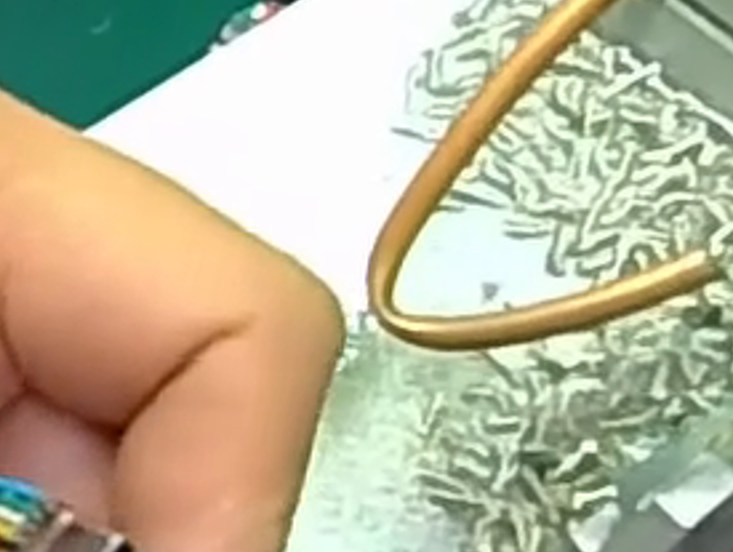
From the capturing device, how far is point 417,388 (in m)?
0.259

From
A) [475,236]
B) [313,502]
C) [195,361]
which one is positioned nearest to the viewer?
[195,361]

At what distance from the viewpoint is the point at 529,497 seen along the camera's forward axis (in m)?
0.247

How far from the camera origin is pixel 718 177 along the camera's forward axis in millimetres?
274

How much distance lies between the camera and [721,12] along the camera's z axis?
0.874 feet

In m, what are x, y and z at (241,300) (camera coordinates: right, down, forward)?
(-0.011, 0.002, 0.146)

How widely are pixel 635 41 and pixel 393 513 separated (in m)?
0.092

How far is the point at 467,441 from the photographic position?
0.831ft

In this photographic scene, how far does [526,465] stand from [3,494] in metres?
0.126

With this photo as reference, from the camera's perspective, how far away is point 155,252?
0.146 meters

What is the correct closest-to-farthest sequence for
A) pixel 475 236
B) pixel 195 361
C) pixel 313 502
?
pixel 195 361 < pixel 313 502 < pixel 475 236

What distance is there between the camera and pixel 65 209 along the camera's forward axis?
145 mm

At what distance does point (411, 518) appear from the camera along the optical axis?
0.247 meters

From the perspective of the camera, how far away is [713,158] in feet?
0.909

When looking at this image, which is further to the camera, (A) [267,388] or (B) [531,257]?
(B) [531,257]

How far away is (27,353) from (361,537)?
10.8cm

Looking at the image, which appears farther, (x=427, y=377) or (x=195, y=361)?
(x=427, y=377)

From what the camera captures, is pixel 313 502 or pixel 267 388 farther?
pixel 313 502

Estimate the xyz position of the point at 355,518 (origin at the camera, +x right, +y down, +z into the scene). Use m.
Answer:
(-0.002, 0.035, 0.247)

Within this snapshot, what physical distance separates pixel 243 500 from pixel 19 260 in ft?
0.090

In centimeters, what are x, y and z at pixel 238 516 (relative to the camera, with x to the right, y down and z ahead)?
(-1.1, 2.0, 14.4)
